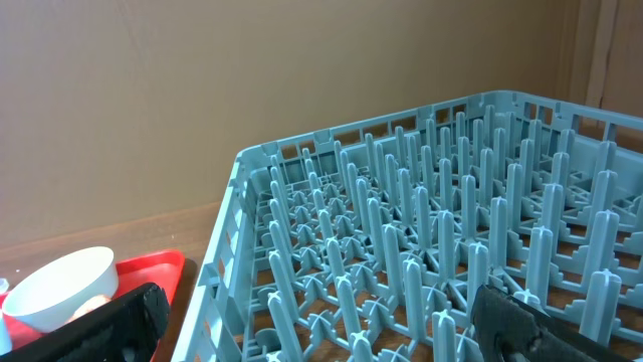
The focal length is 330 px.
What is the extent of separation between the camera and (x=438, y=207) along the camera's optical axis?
438 millimetres

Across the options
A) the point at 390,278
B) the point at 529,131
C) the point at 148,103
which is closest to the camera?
the point at 390,278

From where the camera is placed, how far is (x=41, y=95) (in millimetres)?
531

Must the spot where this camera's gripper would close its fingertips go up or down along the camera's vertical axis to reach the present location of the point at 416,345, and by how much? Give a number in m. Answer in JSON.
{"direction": "down", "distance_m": 0.103}

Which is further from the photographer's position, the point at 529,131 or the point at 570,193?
the point at 529,131

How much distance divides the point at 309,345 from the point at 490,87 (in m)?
0.541

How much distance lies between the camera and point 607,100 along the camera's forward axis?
1.813 feet

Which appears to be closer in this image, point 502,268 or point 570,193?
point 502,268

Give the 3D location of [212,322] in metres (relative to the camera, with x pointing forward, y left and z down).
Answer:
(0.248, 0.081, 0.109)

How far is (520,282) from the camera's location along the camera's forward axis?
0.318 m

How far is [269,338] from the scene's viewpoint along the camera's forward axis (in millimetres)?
297

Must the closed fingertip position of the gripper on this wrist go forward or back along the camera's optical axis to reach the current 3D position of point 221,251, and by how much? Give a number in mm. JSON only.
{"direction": "forward", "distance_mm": 218}

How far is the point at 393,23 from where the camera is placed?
53.2 centimetres

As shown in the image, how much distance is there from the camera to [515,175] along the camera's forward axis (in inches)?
15.10

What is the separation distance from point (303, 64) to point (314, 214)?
251mm

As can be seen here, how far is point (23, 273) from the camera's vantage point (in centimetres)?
53.6

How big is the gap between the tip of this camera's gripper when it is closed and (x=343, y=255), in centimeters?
30.7

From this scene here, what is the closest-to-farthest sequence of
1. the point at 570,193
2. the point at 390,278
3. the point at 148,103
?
1. the point at 390,278
2. the point at 570,193
3. the point at 148,103

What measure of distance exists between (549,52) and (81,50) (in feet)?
2.571

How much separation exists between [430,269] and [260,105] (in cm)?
38.3

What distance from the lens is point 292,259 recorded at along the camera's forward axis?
0.410 m

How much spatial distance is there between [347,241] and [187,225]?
319 millimetres

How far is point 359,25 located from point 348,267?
15.20 inches

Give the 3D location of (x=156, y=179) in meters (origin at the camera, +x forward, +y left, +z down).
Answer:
(0.610, 0.304, -0.001)

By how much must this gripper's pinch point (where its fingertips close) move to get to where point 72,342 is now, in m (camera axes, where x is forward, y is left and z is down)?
(-0.034, 0.046, -0.004)

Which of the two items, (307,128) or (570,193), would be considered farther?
(307,128)

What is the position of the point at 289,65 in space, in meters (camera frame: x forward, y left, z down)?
(0.545, 0.047, -0.191)
